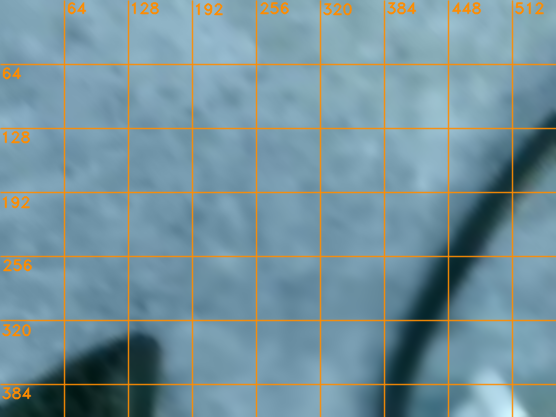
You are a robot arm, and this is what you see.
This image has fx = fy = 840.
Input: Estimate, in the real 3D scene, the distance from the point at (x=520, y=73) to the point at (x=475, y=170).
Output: 0.013 m
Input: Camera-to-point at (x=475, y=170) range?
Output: 0.110 m
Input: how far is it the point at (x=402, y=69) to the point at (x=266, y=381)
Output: 0.048 m
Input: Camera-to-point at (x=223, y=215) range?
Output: 0.112 m
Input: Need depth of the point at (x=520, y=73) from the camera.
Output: 0.106 m
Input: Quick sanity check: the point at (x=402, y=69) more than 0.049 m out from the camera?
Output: yes
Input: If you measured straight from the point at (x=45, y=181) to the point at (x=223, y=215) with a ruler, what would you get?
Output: 0.024 m
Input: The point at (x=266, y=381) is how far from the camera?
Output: 0.121 m
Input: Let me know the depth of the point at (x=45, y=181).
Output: 0.110 m
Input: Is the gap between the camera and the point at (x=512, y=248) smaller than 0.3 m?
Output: yes
